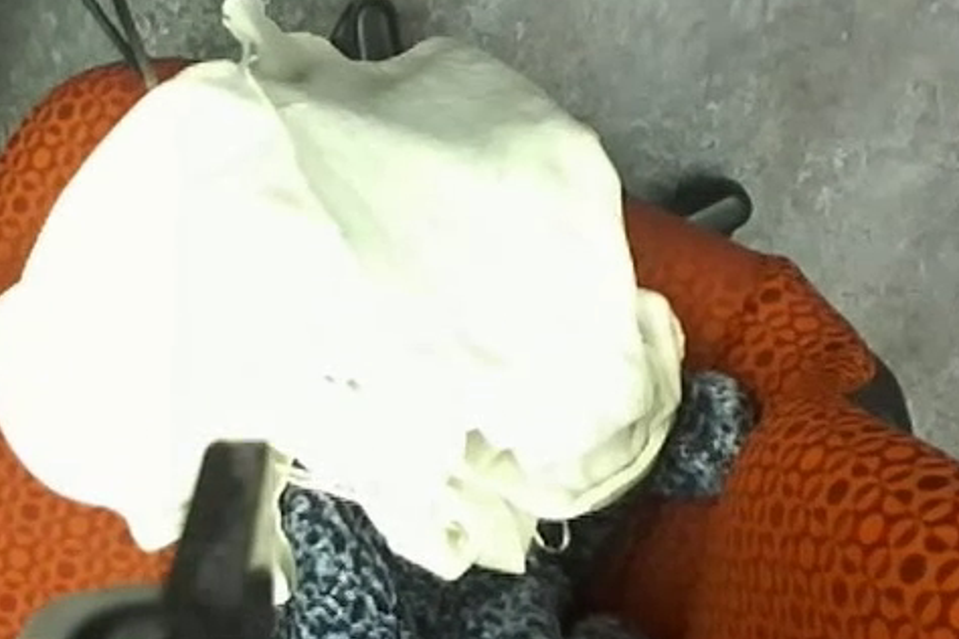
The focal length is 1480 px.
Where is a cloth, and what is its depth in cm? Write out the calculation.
Location: (322, 284)
Opposite edges: (89, 158), (619, 492)
Span in pixels = √((619 - 89)² + (492 - 158)²) = 626 px
True span ≈ 34.3 cm
Distance = focal length × true span / span in pixels = 1480 × 34.3 / 626 = 81.1 cm
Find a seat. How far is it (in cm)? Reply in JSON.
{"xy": [844, 593], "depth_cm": 57.1}
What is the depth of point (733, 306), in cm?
83.0
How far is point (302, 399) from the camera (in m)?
0.757
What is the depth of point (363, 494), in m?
0.799
